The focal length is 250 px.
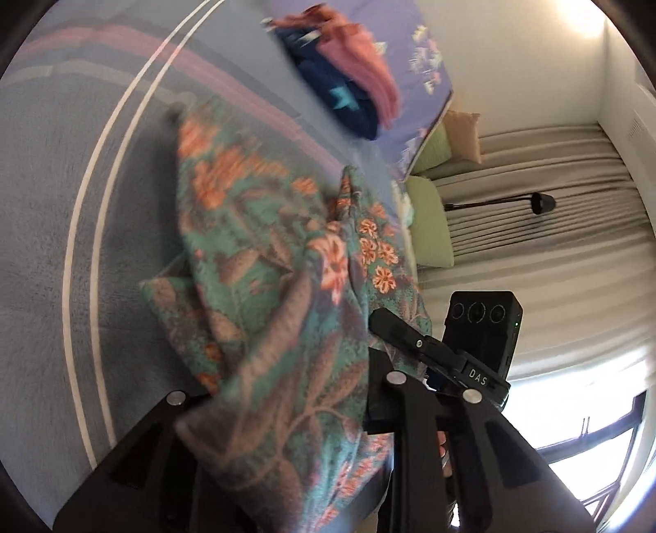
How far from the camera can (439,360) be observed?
0.502 feet

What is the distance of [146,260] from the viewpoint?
0.086 m

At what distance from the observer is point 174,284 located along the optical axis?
0.084 meters

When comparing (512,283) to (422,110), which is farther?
(512,283)

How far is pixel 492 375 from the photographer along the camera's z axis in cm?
14.6

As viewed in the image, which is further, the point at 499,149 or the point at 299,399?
the point at 499,149

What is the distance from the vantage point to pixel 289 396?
6.5cm

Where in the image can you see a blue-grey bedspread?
(62, 197)

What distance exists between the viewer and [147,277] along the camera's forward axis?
0.086 metres

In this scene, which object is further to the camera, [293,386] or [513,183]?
[513,183]

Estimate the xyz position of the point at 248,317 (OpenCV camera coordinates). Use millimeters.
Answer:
(-26, 17, 81)

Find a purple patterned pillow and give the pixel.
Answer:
(414, 53)

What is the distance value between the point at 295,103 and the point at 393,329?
23.1 cm

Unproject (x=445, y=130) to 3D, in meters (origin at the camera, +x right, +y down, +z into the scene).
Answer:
(0.710, -0.804, 1.218)

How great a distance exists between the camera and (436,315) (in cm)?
139.3

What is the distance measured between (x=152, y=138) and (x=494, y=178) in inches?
69.92

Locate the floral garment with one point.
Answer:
[263, 254]

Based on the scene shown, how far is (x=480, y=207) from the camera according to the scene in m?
1.334

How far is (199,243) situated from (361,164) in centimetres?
34.2

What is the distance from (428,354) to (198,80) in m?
0.240
